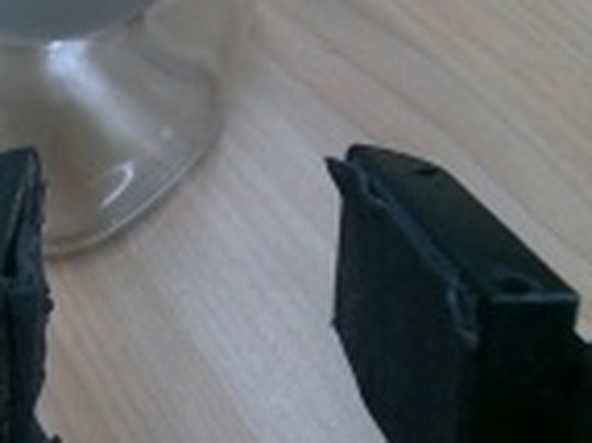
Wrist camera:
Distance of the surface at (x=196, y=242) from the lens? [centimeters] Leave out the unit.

19.2

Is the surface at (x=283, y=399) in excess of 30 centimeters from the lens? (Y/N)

N

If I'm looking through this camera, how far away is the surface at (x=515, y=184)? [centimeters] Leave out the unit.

21.9

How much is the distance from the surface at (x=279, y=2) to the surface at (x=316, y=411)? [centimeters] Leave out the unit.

11.0

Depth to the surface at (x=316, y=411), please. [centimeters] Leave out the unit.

17.9

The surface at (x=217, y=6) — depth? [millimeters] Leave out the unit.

227

